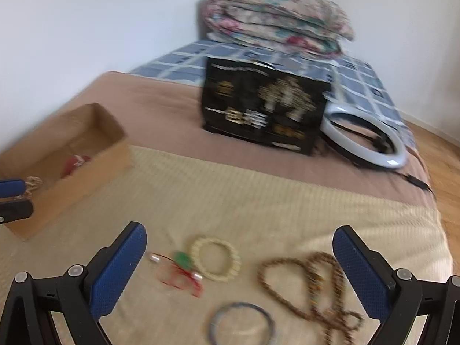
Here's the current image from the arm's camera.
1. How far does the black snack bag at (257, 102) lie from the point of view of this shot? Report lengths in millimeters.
397 millimeters
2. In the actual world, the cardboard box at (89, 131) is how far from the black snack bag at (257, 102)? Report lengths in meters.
0.348 meters
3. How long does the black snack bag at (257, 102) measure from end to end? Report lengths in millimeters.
225 millimeters
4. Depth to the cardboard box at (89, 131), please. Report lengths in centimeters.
40.0 centimeters
